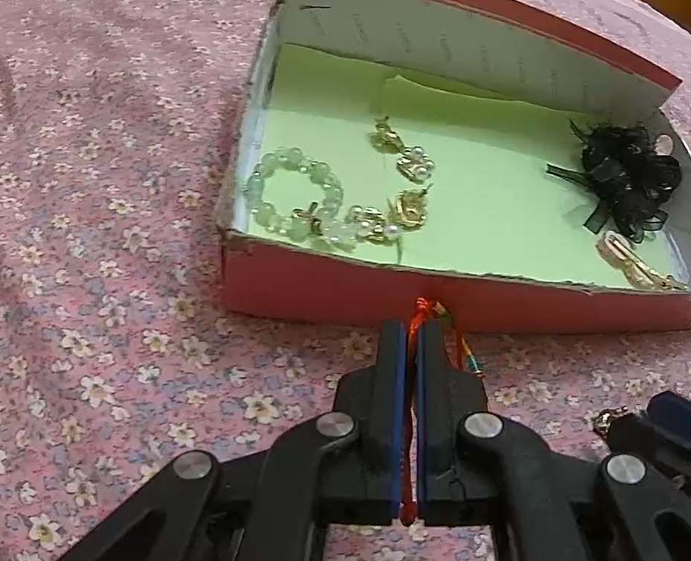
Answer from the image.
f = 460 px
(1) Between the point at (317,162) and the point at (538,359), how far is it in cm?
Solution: 13.7 cm.
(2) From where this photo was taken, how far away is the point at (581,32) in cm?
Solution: 21.7 cm.
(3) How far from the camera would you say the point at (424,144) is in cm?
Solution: 24.5 cm.
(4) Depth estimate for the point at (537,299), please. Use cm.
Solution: 15.6 cm.
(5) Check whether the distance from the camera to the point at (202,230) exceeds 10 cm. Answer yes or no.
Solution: Yes.
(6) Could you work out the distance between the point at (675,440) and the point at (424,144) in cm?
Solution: 19.7 cm.
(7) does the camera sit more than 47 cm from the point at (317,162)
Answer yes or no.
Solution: No.
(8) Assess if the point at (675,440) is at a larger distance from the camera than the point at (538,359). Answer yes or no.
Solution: No.
